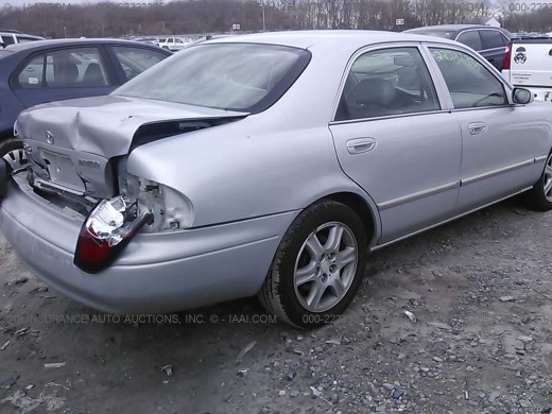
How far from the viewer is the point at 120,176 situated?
2.39 meters

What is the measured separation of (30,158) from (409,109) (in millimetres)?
2263

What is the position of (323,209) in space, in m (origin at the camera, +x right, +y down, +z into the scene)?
(0.24, 0.01, 2.72)

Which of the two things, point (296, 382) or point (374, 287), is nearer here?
point (296, 382)

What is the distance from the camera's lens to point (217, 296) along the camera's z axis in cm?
248

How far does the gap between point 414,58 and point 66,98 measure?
11.1 ft

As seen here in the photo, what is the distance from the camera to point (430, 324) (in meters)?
2.97

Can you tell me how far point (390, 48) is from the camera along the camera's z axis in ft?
10.8

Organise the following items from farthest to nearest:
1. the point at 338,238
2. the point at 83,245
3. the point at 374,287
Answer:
the point at 374,287, the point at 338,238, the point at 83,245

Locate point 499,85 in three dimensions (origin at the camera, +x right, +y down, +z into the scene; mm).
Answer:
(1714, -932, 4008)

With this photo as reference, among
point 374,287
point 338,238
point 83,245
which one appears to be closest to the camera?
point 83,245

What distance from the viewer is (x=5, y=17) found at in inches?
1056

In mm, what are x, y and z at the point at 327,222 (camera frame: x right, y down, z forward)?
(269, 80, 2776)

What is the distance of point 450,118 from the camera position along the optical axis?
3.46 m

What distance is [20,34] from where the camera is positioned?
13.2 meters

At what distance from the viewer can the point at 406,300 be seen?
3232 mm

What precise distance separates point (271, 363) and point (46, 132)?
162 centimetres

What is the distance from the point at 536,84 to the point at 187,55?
613cm

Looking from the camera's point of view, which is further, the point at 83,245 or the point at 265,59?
the point at 265,59

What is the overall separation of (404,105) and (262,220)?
1.37 metres

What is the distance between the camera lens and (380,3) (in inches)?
1605

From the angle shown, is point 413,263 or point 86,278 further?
point 413,263

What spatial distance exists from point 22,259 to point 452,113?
2.74 metres
